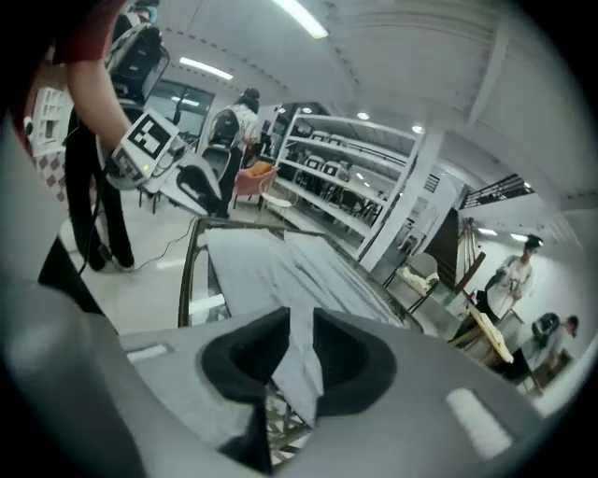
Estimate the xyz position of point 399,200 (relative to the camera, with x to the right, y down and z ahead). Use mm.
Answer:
(1425, -522, 1717)

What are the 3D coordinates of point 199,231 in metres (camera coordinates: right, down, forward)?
(-0.314, -0.018, 0.388)

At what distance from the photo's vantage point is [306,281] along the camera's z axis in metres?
0.386

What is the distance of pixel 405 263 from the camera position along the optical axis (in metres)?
1.562

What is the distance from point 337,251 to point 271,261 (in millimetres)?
363

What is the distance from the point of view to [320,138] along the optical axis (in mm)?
2032

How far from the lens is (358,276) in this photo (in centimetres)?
52.5

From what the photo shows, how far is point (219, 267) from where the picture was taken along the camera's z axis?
1.011ft

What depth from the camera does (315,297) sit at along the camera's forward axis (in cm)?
34.5

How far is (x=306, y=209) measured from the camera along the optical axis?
10.264 ft

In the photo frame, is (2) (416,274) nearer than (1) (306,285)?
No

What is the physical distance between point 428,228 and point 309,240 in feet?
14.091

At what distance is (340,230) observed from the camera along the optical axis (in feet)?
9.083

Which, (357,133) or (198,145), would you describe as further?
(198,145)

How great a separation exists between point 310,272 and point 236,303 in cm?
24.2

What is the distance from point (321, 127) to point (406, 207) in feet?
6.531

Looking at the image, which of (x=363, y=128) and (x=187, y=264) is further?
(x=363, y=128)
